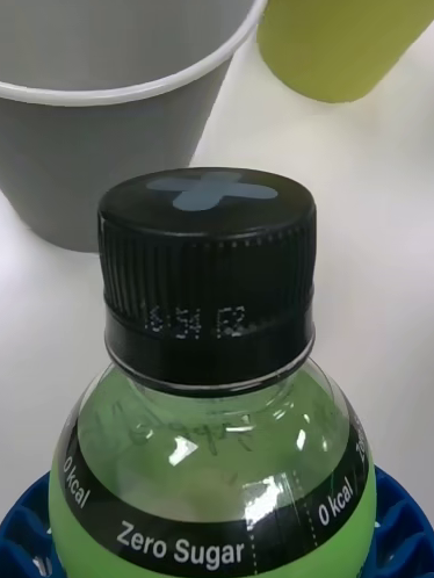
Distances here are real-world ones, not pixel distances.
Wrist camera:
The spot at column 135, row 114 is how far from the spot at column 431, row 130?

That's roughly 0.449 metres.

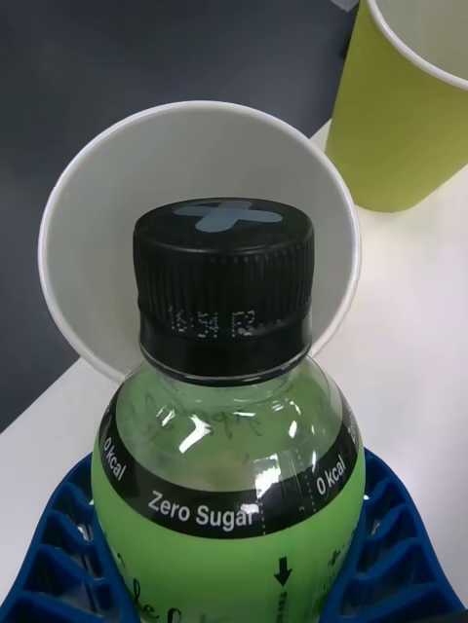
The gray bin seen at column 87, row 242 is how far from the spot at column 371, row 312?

That's roughly 0.343 metres.

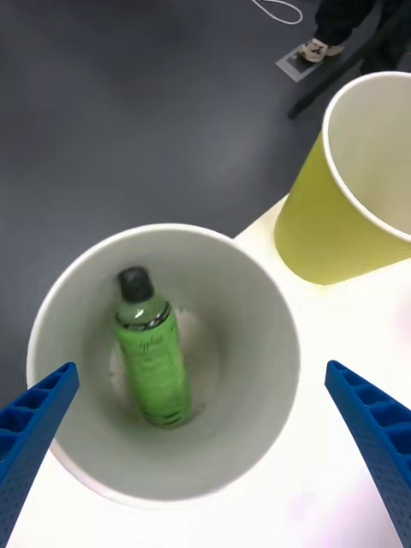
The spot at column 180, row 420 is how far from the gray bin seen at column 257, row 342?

That's roughly 0.147 metres.

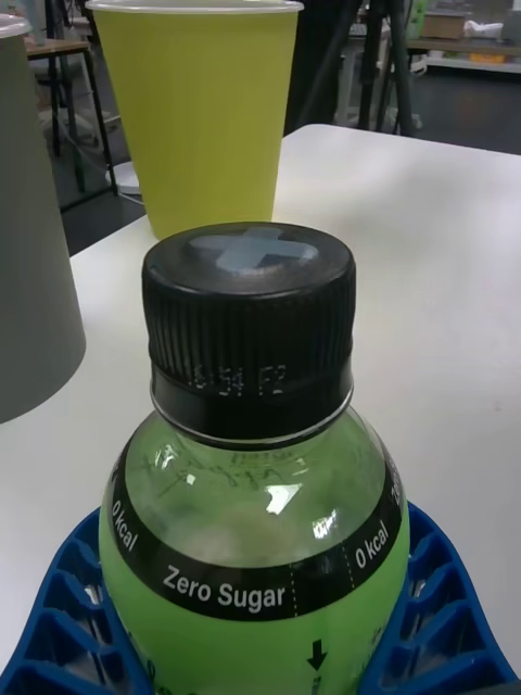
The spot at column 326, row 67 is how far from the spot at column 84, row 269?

That's roughly 1.353 metres.

